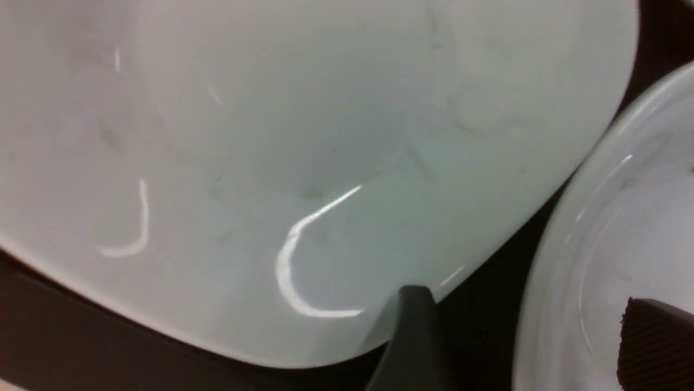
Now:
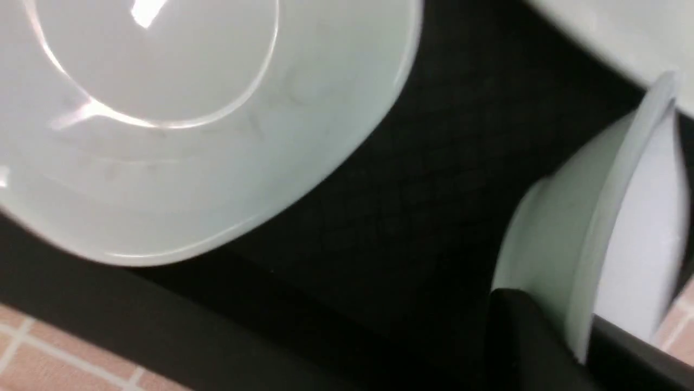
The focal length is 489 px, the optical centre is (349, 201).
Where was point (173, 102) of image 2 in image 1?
[260, 145]
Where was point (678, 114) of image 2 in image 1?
out of view
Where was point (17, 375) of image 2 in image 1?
out of view
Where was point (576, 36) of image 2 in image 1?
out of view
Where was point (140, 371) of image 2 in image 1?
out of view
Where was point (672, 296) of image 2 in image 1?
out of view
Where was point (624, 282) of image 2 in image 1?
out of view
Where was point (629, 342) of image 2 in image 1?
on the gripper
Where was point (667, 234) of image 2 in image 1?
out of view
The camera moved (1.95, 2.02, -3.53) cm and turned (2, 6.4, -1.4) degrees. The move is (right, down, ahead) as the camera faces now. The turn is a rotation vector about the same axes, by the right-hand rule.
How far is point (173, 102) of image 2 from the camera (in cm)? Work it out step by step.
Same point in image 1: (260, 145)
Lens distortion: small
With the camera's turn undone = (260, 145) rotated by (-2, -6.4, 1.4) degrees = (204, 158)
Parallax in y = 158 - 102 = 56 px
Pixels from centre = 158 - 201 = -43 px
Depth = (focal length * move down - pixels from centre * move ahead) / parallax = (489 * 2.02 - (-43) * (-3.53)) / 56 = (987.78 - 151.79) / 56 = 835.99 / 56 = 14.9 cm
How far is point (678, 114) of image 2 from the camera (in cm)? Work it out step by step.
Same point in image 1: out of view, so can't triangulate
Estimated depth ≈ 18.4 cm
